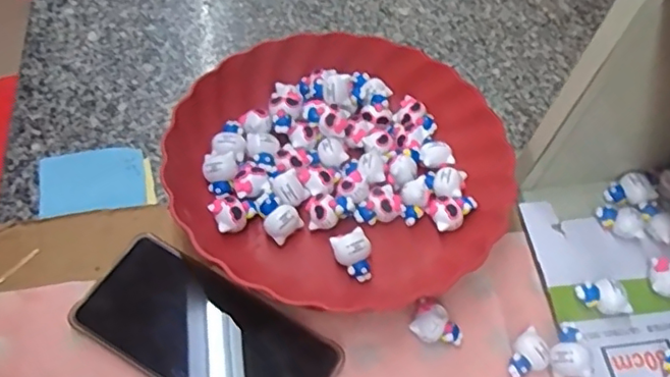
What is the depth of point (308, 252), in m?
0.442
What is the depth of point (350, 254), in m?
0.417
